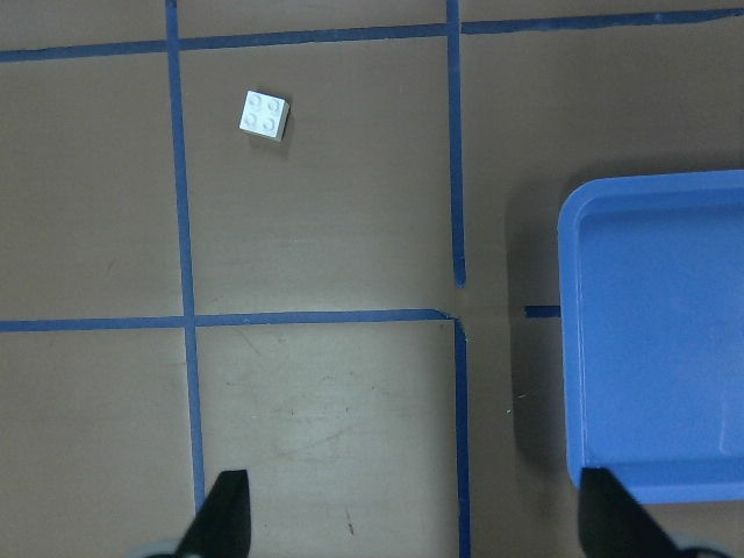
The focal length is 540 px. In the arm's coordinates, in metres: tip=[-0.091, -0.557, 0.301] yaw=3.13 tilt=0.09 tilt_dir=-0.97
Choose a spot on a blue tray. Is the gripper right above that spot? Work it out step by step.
Blue tray: at (652, 244)
Going straight down, the gripper lands at: (410, 330)
Error right in the picture: about 0.204 m
Error up in the picture: about 0.071 m
Picture right, in the arm's axes = (cos(yaw), sin(yaw)) = (cos(3.13), sin(3.13)) = (-1.000, 0.012)
Picture up, in the arm's axes = (-sin(yaw), cos(yaw)) = (-0.012, -1.000)
Move = error right * picture right + error up * picture up = 0.204 * (-1.000, 0.012) + 0.071 * (-0.012, -1.000) = (-0.205, -0.069) m
Target = tip + move = (-0.091, -0.557) + (-0.205, -0.069) = (-0.296, -0.626) m
Distance to move = sqrt((-0.205)^2 + (-0.069)^2) = 0.216 m
Lined up (within 0.02 m)? 0.216 >= 0.02, so no
